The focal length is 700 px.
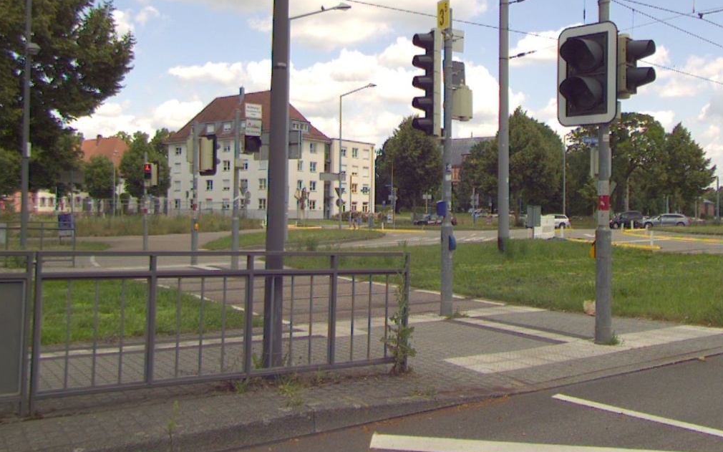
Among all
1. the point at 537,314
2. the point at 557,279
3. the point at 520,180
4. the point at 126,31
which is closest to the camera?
the point at 537,314

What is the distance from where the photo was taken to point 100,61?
2571cm

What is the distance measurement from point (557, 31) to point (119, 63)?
71.9 ft

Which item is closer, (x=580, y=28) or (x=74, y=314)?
(x=580, y=28)

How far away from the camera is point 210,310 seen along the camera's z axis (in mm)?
8731

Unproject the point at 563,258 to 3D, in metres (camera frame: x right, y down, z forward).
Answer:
(4.80, 0.74, 16.85)

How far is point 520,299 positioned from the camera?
10.7 m

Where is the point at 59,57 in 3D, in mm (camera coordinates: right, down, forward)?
(-11369, -6082, 26258)

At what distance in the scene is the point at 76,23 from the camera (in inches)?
1004

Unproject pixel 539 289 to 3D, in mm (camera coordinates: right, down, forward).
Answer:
(2712, 925, 10819)

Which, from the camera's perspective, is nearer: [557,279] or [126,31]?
[557,279]

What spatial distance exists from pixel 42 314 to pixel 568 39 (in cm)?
689

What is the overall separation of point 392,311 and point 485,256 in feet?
29.1

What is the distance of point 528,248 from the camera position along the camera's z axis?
65.7 feet

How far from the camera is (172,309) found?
8948 mm

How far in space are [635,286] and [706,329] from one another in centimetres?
425

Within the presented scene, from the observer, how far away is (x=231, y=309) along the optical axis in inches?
356

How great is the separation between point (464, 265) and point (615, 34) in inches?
341

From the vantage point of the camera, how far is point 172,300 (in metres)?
9.98

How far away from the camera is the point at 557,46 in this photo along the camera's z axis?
23.7ft

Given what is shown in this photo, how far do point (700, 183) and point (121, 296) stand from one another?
81216 mm

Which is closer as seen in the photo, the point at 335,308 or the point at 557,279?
the point at 335,308

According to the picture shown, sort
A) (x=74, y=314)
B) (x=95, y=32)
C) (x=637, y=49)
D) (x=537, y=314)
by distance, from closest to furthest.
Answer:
(x=637, y=49) → (x=74, y=314) → (x=537, y=314) → (x=95, y=32)
